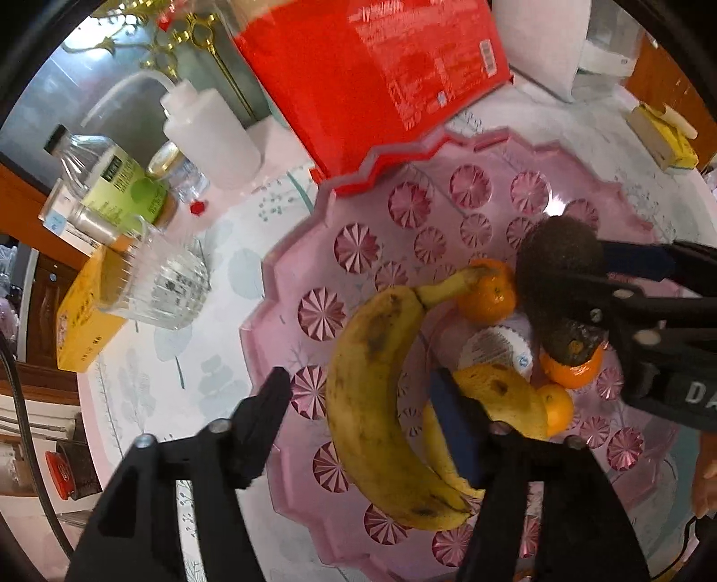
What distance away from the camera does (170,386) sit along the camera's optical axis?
0.682 ft

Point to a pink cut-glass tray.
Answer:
(287,287)

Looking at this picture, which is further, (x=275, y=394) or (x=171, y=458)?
(x=275, y=394)

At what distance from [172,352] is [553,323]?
293 millimetres

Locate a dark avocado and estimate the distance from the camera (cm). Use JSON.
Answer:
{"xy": [560, 278], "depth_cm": 10.2}

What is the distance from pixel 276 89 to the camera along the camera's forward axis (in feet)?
0.433

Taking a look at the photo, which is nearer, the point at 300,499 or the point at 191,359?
the point at 300,499

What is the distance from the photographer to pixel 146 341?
8.97 inches

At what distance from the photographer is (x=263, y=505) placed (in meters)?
0.164

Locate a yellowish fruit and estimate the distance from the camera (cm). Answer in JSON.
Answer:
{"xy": [502, 394], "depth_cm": 10.6}

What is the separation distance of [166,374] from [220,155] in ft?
0.712

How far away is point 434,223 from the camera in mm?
166

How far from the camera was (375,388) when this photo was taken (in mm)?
120

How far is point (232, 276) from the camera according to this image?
8.79 inches

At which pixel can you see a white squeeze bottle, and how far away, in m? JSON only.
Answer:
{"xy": [211, 134], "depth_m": 0.188}

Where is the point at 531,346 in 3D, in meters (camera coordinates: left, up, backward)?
(-0.119, -0.029, -0.159)

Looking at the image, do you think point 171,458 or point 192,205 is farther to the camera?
point 192,205

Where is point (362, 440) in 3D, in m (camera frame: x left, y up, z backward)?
(-0.002, -0.061, -0.112)

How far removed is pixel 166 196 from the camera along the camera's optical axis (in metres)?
0.249

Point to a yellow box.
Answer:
(85, 323)

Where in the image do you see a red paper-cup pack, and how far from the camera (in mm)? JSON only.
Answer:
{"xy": [372, 72], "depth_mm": 139}

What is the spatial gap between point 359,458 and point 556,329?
0.111 metres

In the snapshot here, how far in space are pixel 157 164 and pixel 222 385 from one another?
24.3cm
